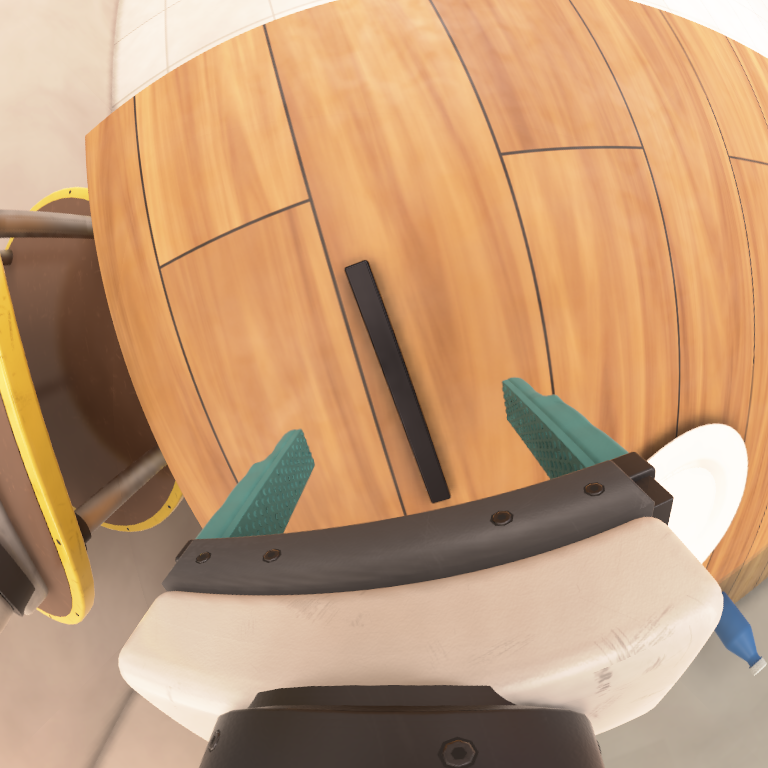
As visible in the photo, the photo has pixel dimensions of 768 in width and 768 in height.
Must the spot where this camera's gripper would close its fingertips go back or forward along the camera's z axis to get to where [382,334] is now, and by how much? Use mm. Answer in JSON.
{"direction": "forward", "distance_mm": 30}

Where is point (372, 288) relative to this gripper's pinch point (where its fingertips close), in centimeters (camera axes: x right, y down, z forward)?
(-1.8, -8.1, 2.2)

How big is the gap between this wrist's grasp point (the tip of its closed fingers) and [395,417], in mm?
57

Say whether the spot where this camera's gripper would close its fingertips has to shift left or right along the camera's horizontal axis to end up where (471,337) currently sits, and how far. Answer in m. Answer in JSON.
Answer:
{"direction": "right", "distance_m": 0.047}

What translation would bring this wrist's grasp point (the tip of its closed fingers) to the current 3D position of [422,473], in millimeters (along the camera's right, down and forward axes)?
(16, 42, 57)

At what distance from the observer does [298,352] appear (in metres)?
0.23

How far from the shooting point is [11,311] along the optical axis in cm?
13.2

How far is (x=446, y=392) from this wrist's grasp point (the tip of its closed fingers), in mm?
62

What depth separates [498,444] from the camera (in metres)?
0.24

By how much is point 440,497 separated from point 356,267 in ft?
0.56

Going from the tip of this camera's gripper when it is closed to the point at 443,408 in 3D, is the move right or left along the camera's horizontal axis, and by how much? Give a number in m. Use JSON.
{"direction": "right", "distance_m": 0.030}

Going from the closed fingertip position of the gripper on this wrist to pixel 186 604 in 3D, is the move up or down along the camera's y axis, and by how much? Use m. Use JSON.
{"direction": "down", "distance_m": 0.024}

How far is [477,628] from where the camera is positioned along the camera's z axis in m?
0.04

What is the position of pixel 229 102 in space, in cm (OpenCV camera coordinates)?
(-11.5, -20.9, 17.8)

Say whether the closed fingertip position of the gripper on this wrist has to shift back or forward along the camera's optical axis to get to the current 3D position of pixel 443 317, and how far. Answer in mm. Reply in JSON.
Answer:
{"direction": "forward", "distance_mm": 36}

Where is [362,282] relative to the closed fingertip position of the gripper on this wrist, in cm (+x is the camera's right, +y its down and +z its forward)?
(-2.4, -8.5, 2.1)

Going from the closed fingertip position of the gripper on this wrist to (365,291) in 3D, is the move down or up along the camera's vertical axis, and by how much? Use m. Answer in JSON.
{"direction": "up", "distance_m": 0.079}

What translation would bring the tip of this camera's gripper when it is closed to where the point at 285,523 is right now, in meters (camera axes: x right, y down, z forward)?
(-0.054, 0.038, -0.047)

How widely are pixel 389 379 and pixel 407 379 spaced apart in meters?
0.01
